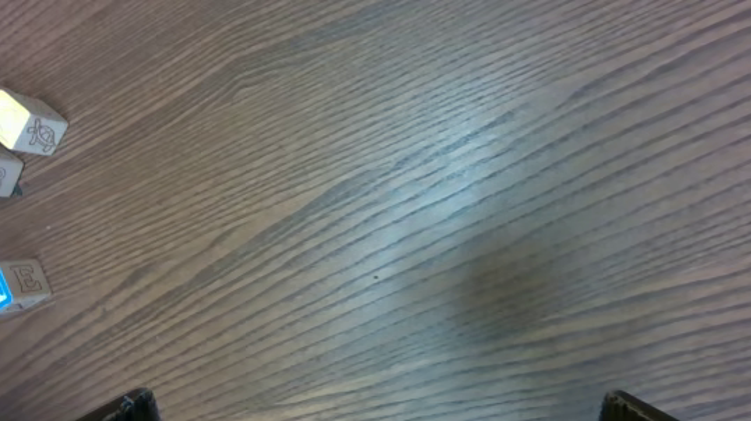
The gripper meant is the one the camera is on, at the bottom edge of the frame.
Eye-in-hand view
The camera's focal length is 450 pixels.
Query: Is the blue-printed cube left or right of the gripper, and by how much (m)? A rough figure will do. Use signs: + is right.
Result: -0.25
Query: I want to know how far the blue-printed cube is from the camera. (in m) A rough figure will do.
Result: 0.31
